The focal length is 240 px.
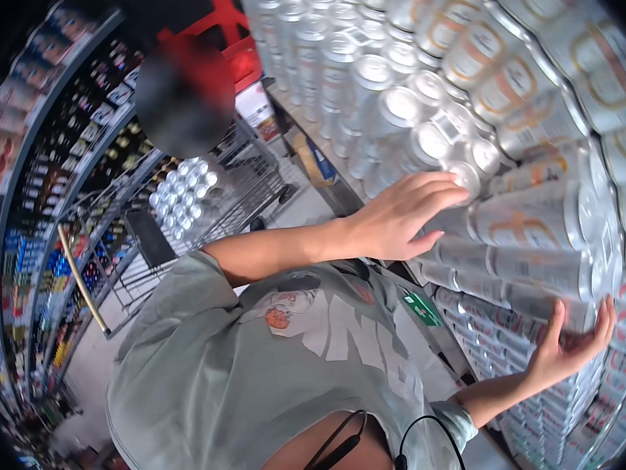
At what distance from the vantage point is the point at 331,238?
300mm

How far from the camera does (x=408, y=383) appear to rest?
0.238m

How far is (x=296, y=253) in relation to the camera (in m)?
0.308

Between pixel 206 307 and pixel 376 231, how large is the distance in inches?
8.15

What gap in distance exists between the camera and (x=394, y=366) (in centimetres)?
24.8

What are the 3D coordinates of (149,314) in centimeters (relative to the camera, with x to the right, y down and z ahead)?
(-16.7, 7.9, 19.3)

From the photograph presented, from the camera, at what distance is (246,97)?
1.060 meters

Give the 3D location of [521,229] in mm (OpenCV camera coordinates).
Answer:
(211, -8, 175)

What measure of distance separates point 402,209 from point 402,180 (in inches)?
1.80

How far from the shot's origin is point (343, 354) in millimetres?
226

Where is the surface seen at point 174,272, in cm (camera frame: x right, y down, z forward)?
(-17.5, 4.5, 26.4)

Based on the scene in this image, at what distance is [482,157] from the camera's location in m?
0.269

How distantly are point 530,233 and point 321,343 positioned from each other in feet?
0.789

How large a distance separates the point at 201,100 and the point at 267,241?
1.060 meters

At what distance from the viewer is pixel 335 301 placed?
31.9 cm

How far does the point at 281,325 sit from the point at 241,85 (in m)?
1.301

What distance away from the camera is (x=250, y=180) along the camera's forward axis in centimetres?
107.4

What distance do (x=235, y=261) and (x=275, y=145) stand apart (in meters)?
1.207
